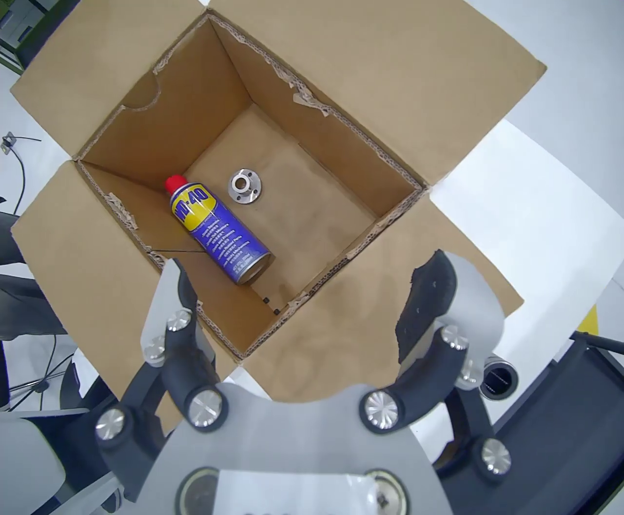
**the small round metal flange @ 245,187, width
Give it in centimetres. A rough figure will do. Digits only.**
6

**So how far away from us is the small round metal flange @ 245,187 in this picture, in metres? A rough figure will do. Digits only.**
0.38

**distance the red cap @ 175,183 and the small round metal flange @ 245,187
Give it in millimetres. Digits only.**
105

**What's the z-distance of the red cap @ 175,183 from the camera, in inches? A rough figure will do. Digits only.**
14

